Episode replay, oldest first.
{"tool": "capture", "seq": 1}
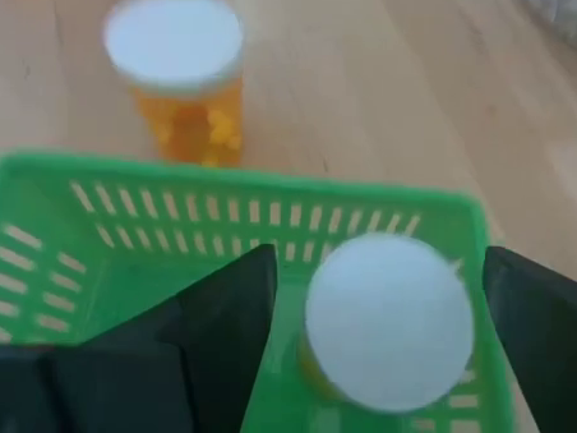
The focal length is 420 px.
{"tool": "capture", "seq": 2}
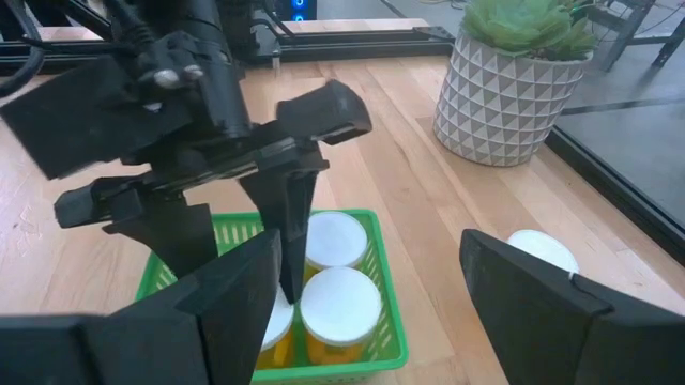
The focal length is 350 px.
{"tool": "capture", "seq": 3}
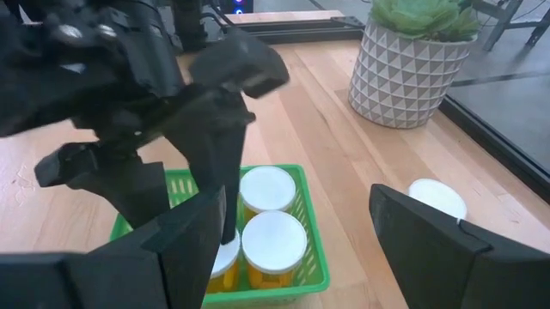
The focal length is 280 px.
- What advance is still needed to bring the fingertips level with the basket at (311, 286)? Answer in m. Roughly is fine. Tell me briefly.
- 0.04m or so.
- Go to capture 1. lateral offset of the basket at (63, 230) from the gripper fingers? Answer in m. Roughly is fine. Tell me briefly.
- Just about 0.10m to the left.
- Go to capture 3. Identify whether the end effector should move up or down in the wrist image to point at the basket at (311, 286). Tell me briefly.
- Down.
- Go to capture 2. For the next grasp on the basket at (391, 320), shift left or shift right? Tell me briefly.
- Right, that's it.
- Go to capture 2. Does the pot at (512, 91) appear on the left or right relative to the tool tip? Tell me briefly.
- Confirmed: right.
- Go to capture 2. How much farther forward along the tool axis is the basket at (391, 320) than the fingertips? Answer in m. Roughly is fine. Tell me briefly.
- Around 0.06m to go.
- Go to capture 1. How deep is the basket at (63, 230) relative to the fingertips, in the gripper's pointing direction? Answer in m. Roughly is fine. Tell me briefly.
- Close to 0.03m.
